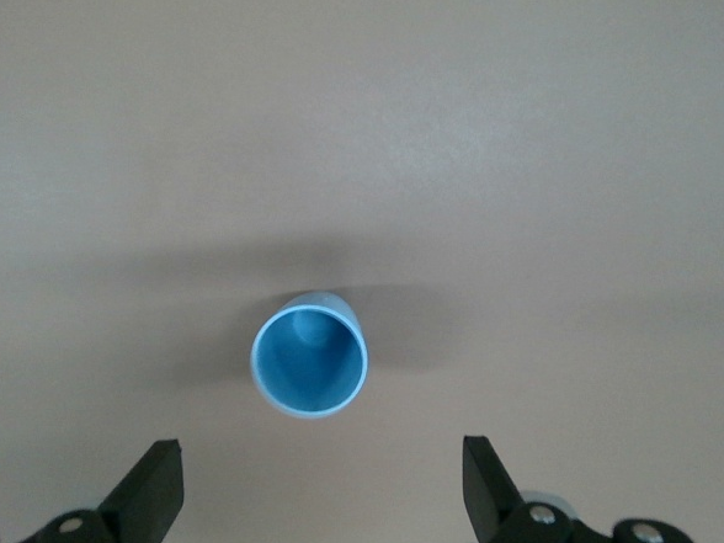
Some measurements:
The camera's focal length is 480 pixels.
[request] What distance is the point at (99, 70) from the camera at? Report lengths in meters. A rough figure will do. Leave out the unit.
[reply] 0.38
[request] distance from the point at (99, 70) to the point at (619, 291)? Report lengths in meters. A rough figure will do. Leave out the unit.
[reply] 0.47
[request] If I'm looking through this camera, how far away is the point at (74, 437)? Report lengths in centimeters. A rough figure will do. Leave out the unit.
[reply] 43
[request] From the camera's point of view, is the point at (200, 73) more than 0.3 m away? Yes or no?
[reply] yes
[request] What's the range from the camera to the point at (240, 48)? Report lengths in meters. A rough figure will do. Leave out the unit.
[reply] 0.38
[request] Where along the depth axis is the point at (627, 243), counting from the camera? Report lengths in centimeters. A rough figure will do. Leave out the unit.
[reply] 40
